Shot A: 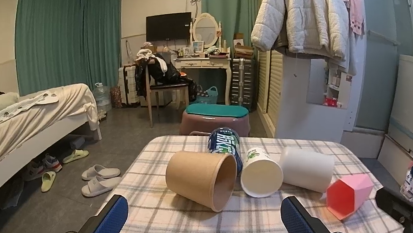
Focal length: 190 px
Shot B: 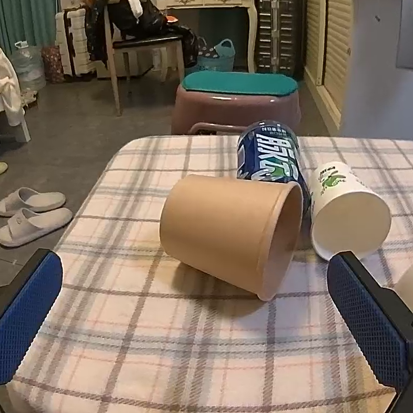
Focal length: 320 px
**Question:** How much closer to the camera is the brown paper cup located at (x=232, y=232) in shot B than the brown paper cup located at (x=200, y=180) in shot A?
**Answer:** 4.6 cm

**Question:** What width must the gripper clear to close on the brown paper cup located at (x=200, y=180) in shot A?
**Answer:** 7.5 cm

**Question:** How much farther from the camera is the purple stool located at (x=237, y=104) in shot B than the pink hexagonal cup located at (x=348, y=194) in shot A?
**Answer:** 55.3 cm

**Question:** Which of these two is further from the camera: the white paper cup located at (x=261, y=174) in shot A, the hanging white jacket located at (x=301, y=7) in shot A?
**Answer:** The hanging white jacket

